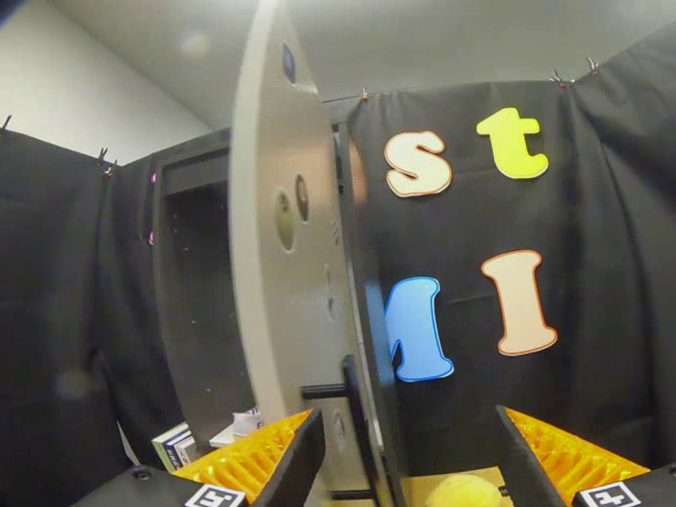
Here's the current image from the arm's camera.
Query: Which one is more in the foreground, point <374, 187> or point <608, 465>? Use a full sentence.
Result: When point <374, 187> and point <608, 465> are compared by distance to the camera, the closer is point <608, 465>.
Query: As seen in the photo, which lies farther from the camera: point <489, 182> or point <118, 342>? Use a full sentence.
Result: Comparing point <489, 182> with point <118, 342>, the object at greater depth is point <118, 342>.
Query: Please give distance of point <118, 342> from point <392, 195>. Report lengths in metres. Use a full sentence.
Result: The real-world distance between point <118, 342> and point <392, 195> is approximately 1.005 m.
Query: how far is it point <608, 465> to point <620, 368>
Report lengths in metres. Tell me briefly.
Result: The distance of point <608, 465> from point <620, 368> is about 0.830 m.
